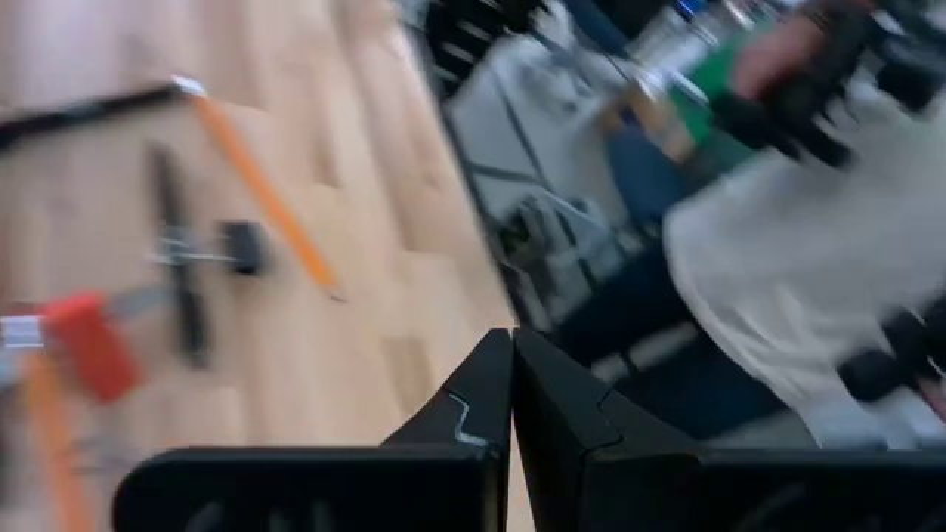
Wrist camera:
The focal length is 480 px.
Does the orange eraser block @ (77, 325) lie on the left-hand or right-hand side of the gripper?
Left
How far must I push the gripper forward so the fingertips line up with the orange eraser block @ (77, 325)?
9 cm
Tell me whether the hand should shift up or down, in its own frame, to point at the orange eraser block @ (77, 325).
Down
